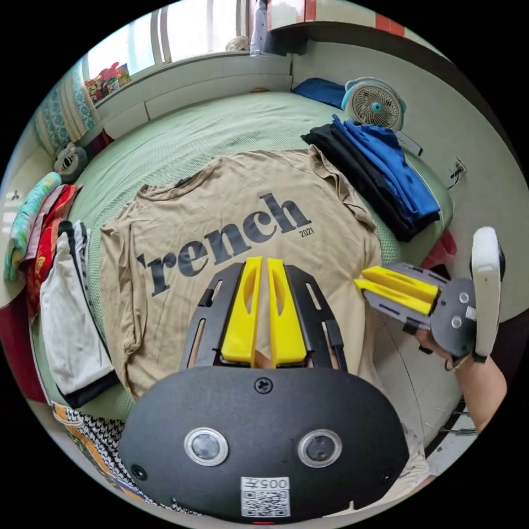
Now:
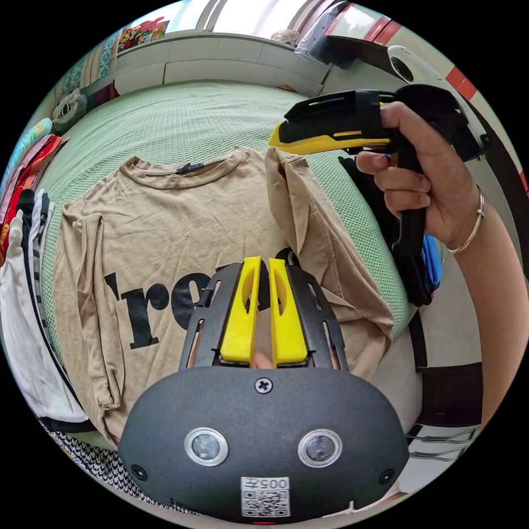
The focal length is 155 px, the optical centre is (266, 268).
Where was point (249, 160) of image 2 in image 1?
[222, 164]
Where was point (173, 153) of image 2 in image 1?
[171, 175]
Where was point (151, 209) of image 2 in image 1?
[162, 213]
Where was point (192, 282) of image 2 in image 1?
[190, 247]
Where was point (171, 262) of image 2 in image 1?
[177, 238]
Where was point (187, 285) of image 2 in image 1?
[187, 249]
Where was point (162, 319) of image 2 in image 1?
[172, 273]
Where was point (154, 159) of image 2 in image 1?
[159, 182]
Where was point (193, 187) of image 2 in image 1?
[186, 193]
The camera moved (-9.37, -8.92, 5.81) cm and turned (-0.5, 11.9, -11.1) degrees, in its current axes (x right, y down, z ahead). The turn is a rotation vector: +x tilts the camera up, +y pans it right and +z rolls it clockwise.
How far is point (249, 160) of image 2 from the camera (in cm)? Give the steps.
Same point in image 1: (222, 164)
Lens distortion: too large to triangulate
Depth by eye ≈ 24.8 cm
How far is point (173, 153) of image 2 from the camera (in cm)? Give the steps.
Same point in image 1: (171, 175)
Lens distortion: too large to triangulate
Depth by eye ≈ 21.4 cm
